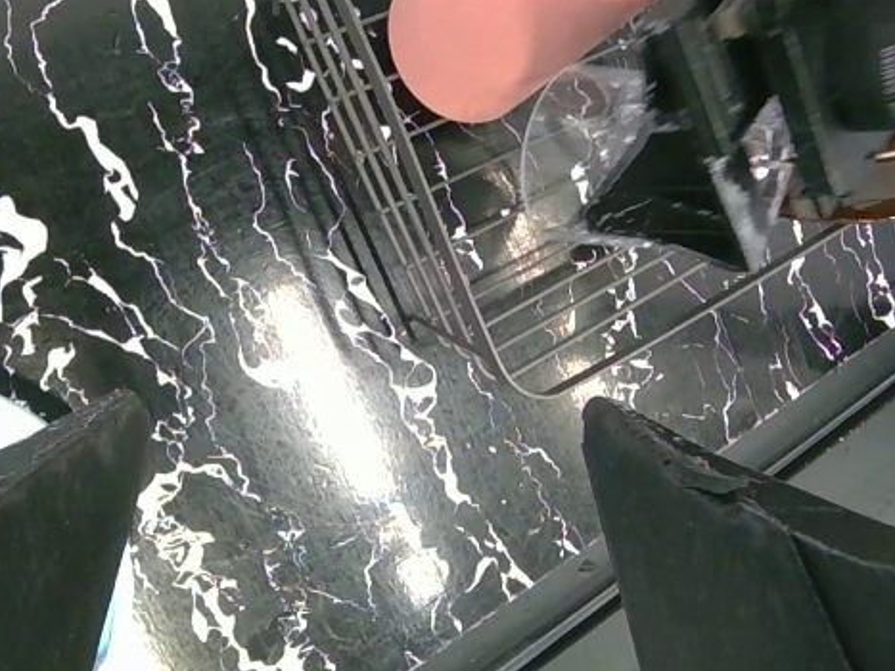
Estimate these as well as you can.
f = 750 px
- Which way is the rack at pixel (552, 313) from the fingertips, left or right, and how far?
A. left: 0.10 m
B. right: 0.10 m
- B. right: 0.10 m
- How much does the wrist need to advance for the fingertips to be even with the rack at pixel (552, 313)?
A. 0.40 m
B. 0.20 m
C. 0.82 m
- B. 0.20 m
